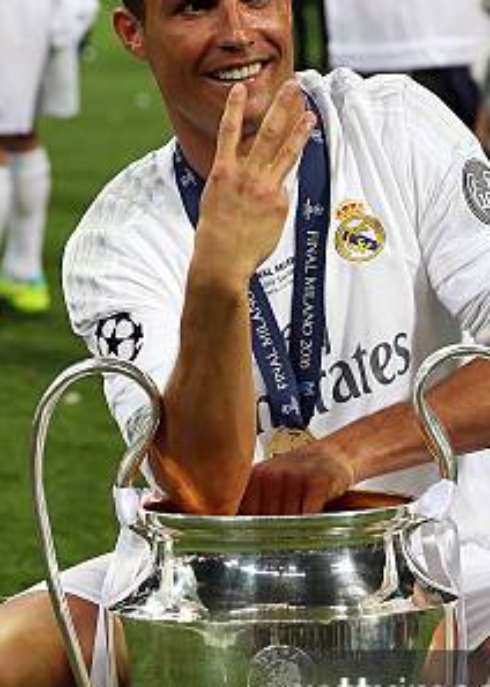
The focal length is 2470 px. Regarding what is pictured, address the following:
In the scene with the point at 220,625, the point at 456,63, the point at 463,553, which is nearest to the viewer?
the point at 220,625

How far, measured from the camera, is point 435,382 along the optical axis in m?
2.82

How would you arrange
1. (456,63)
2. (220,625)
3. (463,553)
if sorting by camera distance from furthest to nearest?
(456,63) → (463,553) → (220,625)

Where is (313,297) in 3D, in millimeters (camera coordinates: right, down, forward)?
(81, -55, 2958)

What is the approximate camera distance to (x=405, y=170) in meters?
3.02

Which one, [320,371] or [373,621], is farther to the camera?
[320,371]

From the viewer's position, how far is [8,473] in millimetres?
6146

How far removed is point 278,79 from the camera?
2911 mm

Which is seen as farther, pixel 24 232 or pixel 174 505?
pixel 24 232

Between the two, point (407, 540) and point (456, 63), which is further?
point (456, 63)

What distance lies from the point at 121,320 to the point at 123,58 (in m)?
17.2

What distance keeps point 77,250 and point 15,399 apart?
402 centimetres

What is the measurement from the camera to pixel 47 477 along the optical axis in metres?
6.07

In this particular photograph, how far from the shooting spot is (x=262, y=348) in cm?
295

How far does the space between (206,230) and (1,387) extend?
4.66 m

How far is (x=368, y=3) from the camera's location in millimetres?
7089

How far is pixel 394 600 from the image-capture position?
2.53 m

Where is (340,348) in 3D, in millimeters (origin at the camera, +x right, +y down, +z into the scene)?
(116, 6, 2998)

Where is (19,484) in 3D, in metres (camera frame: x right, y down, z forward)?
(-0.55, 0.34, 6.02)

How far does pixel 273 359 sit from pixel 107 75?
50.0ft

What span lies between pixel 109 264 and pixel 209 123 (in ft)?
0.67

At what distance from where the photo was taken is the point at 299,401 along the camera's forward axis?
2985 millimetres

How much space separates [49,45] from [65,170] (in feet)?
14.2
